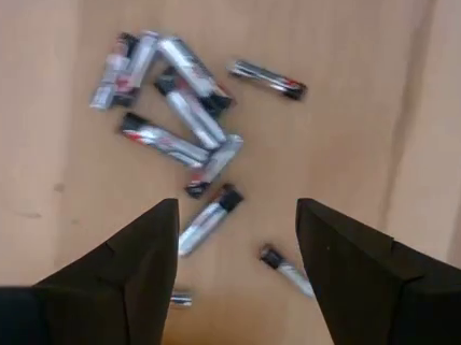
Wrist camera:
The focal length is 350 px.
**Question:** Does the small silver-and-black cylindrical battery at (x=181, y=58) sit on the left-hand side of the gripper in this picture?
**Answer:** Yes

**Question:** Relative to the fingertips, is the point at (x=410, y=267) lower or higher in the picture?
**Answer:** Lower

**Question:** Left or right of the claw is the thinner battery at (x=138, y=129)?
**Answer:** Left

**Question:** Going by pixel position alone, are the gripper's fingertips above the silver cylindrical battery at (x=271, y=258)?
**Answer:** Yes

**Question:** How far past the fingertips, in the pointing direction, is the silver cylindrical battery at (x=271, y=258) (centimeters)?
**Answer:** 7.0 cm

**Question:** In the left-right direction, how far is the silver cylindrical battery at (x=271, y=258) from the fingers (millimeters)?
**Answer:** Right 24 mm

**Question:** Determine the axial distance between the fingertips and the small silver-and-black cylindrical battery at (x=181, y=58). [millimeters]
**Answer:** 91 mm

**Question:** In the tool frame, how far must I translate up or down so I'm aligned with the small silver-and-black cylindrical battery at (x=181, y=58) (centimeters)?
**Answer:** Up 4.1 cm

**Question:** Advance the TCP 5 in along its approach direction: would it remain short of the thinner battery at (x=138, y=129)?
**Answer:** No

